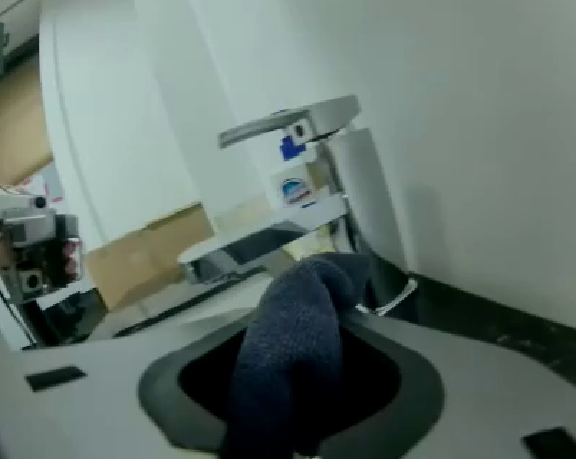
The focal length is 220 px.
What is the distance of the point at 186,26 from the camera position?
51.6 cm

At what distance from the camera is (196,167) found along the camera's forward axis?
2.035 feet

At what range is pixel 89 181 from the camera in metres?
0.779

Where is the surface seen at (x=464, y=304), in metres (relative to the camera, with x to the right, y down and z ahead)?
(0.135, 0.062, 0.137)

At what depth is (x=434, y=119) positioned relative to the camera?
0.131m

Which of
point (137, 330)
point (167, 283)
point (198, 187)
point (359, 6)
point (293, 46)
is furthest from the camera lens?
point (198, 187)

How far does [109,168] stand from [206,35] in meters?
0.715

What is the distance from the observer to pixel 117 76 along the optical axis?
0.720 metres

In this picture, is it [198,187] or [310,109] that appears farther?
[198,187]

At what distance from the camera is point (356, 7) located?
0.394ft

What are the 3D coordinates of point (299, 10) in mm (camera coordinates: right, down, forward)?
(13, -245, 172)

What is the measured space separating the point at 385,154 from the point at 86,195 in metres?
1.192

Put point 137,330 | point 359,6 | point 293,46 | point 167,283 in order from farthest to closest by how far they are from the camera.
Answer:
point 167,283
point 137,330
point 293,46
point 359,6

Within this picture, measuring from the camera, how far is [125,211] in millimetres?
848

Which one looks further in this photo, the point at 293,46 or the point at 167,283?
the point at 167,283

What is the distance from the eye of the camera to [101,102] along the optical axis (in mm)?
726

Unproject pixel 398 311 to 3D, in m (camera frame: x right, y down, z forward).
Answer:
(0.090, 0.070, 0.165)

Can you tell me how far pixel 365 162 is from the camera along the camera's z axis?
14.3 cm

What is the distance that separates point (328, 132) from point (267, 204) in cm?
40.2

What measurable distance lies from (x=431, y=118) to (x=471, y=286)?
0.505 feet

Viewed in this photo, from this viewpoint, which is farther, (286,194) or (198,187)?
(198,187)

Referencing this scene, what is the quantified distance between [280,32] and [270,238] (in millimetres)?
287

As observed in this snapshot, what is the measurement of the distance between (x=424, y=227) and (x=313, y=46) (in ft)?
0.753
